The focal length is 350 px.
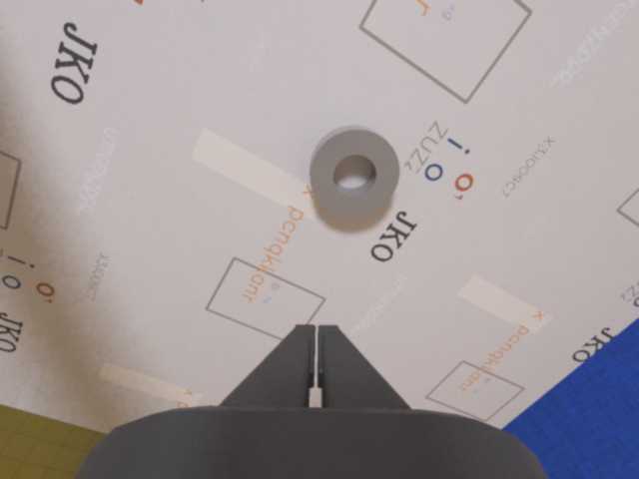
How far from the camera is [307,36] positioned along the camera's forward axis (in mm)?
234

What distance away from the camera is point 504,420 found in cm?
43.0

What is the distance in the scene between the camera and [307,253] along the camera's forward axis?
31.1 centimetres

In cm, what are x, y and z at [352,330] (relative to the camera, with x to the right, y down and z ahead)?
(3.4, 9.2, 35.4)

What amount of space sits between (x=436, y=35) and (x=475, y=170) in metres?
0.104

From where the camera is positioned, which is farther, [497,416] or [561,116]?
[497,416]

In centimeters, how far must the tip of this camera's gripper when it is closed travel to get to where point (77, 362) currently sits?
35.2

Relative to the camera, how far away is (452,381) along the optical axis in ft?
1.294

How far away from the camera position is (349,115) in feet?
0.847

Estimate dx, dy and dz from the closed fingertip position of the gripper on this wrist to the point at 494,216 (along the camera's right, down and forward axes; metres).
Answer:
(0.152, -0.054, 0.175)

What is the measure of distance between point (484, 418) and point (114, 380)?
16.87 inches

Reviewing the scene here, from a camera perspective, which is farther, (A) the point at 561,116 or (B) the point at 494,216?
(B) the point at 494,216

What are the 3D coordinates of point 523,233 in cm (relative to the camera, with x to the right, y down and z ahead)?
(18.1, -0.6, 31.0)

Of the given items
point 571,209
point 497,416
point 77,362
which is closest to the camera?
point 571,209

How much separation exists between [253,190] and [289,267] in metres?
0.079

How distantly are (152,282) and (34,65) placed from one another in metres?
0.181

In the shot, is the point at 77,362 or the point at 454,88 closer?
the point at 454,88

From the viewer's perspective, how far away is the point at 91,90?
0.244m

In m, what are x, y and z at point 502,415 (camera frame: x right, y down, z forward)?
(0.223, 0.214, 0.425)

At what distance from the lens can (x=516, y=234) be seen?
0.310m

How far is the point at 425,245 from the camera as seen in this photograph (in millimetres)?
312

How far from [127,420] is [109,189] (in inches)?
11.16

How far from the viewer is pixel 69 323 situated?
0.335 meters

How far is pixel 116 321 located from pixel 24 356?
11.0cm

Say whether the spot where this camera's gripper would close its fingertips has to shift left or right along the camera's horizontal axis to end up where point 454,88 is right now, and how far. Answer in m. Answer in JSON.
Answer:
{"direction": "right", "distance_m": 0.099}

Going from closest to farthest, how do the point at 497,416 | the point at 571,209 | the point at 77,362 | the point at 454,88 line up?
the point at 454,88, the point at 571,209, the point at 77,362, the point at 497,416

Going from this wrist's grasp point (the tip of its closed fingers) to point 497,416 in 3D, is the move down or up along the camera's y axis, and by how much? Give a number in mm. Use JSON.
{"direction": "down", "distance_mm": 182}
